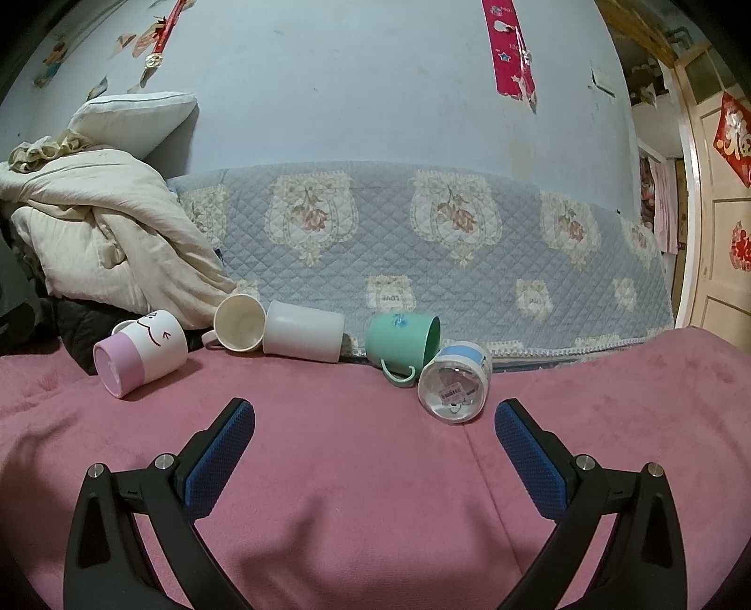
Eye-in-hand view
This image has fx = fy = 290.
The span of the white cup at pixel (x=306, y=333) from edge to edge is 2.8 inches.
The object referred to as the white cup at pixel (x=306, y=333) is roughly 4.2 inches long.
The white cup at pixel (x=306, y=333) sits 15.2 inches from the camera.
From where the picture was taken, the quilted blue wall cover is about 20.7 inches away.
